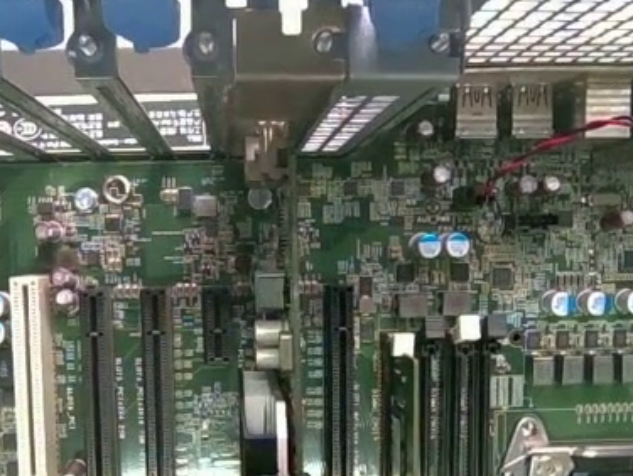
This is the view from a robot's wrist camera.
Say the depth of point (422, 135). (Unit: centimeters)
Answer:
22.8 cm.
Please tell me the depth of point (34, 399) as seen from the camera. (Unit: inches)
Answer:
8.0 in.
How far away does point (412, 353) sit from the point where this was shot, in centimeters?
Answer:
22.3 cm.
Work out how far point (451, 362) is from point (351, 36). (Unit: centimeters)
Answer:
14.0 cm.
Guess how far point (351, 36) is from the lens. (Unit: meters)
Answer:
0.119 m.
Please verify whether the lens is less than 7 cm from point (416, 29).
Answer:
No.
